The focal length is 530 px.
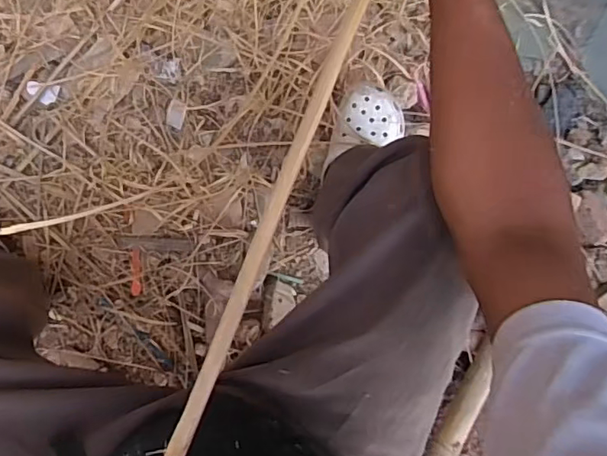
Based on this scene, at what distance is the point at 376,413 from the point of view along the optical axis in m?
0.495

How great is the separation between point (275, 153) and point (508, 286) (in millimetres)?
555

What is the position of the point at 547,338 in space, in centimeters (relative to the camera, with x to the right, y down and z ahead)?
(12.8, 5.9, 30.7)

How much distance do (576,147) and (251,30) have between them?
0.624 metres

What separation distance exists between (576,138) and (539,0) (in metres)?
0.257

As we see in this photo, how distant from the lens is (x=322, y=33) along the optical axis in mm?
858

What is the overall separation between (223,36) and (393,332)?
573mm

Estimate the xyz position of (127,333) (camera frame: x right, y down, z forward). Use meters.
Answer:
(-0.274, 0.163, 0.804)

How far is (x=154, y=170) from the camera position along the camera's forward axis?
2.728ft

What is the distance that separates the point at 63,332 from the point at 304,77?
0.555 m

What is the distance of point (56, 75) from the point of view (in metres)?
0.802

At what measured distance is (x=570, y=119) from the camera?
1.024 meters

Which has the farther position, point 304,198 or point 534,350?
point 304,198

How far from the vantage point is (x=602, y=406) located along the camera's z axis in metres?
0.279

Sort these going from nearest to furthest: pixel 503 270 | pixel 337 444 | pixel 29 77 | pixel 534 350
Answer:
1. pixel 534 350
2. pixel 503 270
3. pixel 337 444
4. pixel 29 77

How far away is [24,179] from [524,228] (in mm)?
709

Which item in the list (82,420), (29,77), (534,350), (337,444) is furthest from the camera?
(29,77)

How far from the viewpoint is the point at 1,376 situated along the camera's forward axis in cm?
40.1

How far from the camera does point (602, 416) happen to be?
0.907ft

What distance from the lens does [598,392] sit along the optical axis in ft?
0.934

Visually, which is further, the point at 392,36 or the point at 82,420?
the point at 392,36

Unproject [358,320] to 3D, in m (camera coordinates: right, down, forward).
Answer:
(0.046, 0.080, 0.482)
